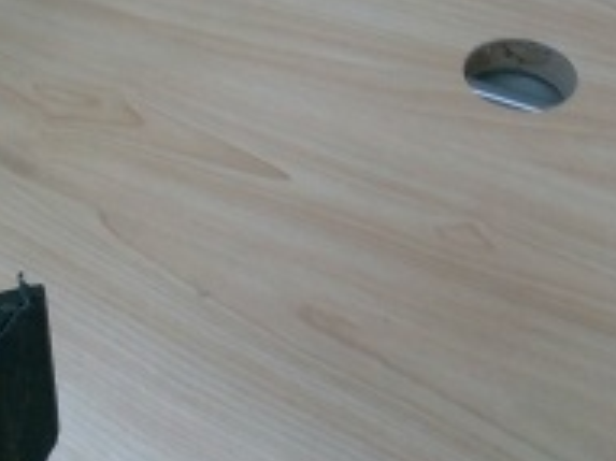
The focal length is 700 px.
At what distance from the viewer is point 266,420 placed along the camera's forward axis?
220 millimetres

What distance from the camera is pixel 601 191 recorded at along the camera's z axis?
27.9cm

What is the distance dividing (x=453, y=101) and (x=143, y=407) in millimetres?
186

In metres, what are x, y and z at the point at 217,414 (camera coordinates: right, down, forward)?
(-0.029, 0.059, 0.221)

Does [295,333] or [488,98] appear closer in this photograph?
[295,333]

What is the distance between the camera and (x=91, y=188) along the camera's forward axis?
0.282 metres

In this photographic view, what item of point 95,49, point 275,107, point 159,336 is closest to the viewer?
point 159,336

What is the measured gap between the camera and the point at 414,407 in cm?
22.2

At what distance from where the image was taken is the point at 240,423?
0.219 metres

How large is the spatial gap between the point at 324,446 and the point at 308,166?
12.0cm

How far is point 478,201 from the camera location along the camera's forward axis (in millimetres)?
276

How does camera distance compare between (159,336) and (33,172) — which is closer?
(159,336)

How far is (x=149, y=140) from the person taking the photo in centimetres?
30.0

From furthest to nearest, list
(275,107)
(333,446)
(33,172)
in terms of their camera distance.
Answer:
(275,107) > (33,172) > (333,446)

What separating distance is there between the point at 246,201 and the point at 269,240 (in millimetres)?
22

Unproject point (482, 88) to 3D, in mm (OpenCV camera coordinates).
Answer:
(77, -63, 320)

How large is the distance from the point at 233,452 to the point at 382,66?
19.3 centimetres

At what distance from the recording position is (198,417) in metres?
0.220

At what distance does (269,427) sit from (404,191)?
0.364 ft

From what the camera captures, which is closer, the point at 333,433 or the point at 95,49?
the point at 333,433

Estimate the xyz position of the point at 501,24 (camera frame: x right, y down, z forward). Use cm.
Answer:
(9.2, -9.9, 34.6)

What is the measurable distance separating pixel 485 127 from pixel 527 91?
3.4 centimetres

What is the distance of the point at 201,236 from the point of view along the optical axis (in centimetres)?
26.6
